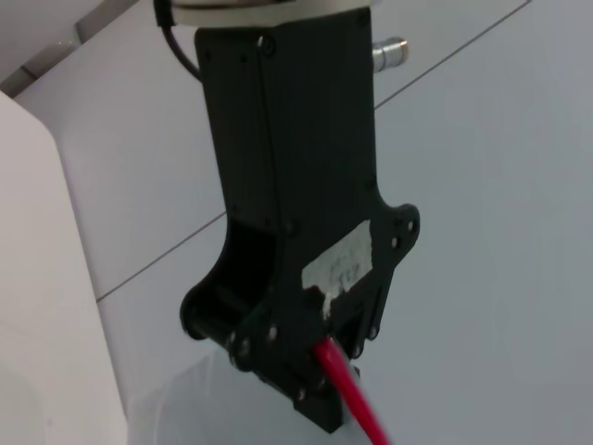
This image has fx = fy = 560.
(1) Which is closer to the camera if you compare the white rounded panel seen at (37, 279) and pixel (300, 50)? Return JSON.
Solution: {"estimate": "pixel (300, 50)"}
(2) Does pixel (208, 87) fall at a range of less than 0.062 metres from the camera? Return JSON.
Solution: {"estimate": false}
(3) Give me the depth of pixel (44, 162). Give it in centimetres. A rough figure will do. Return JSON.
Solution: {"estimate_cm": 67}
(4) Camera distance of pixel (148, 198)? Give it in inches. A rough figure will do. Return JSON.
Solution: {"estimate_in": 25}
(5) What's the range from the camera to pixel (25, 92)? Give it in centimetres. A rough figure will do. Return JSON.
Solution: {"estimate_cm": 86}
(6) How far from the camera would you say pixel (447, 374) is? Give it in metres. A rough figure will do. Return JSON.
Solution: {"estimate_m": 0.42}
